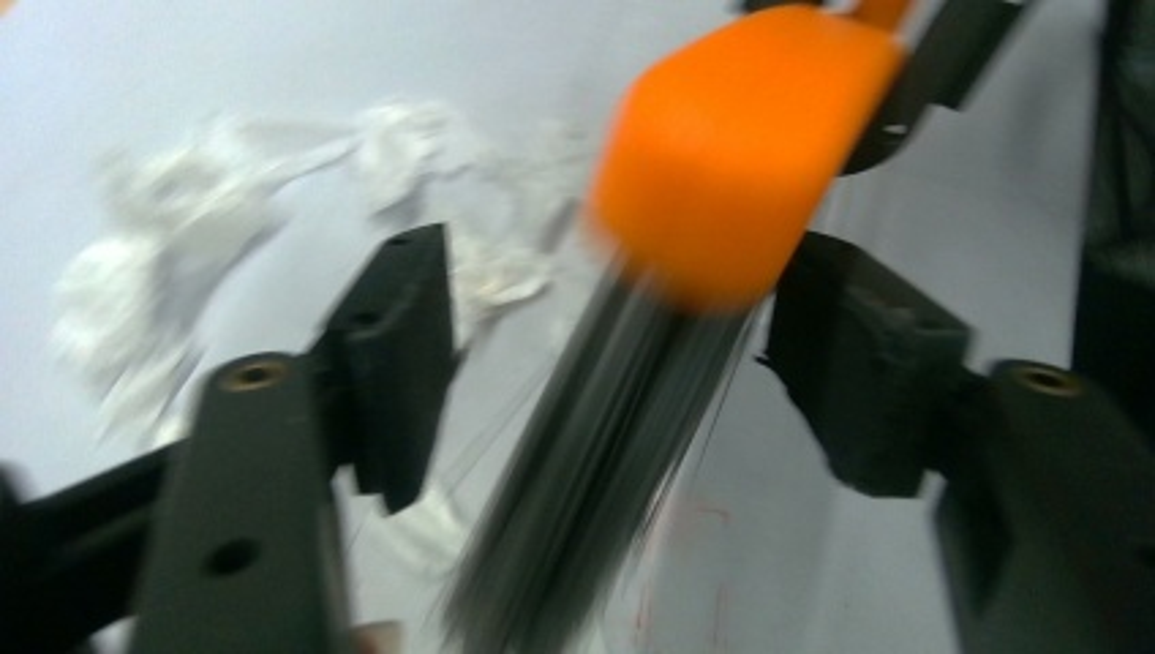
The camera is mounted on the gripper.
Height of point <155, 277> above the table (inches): 0.6
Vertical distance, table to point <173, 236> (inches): 0.8
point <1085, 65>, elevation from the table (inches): 0.0
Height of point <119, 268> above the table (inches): 0.7
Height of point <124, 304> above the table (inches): 0.6
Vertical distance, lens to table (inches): 7.6
